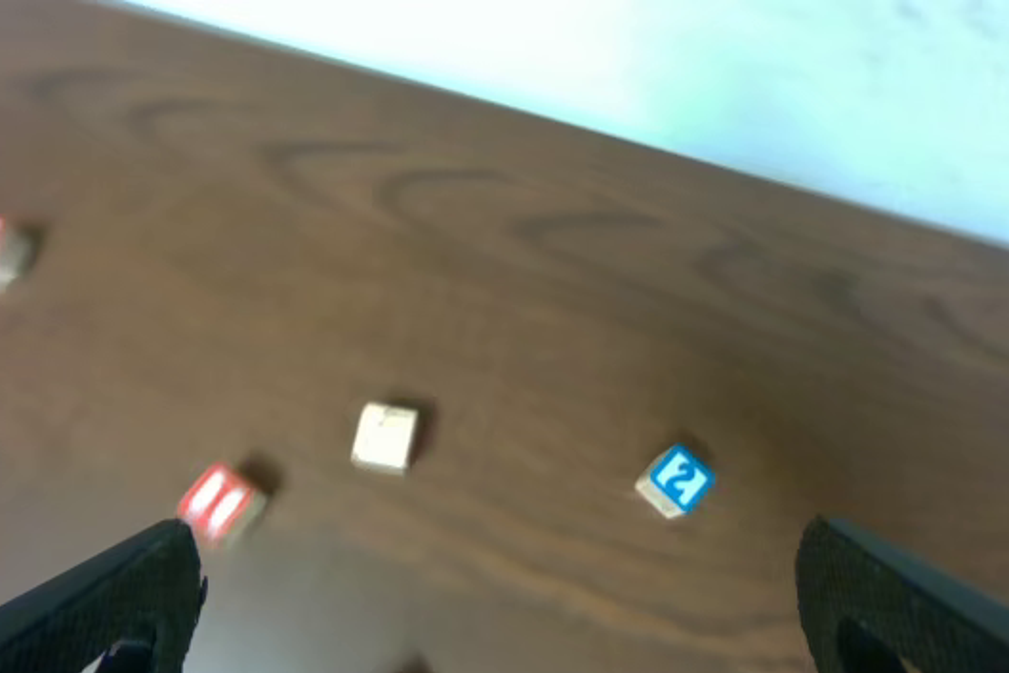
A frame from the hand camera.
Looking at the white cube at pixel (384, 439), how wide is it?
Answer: 3.2 centimetres
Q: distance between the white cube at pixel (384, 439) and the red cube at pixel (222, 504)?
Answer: 9.4 centimetres
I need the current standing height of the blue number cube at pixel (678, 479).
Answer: 3.1 centimetres
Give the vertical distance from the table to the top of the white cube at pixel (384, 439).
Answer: 3.1 centimetres
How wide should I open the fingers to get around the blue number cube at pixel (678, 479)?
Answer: 3.7 centimetres
